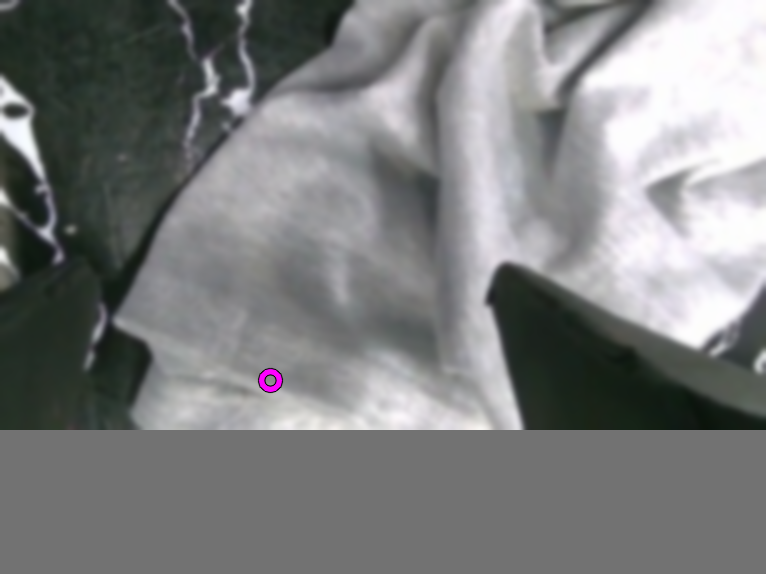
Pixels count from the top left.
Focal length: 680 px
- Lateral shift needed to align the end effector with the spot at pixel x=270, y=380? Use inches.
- Approximately 0.3 inches to the left.
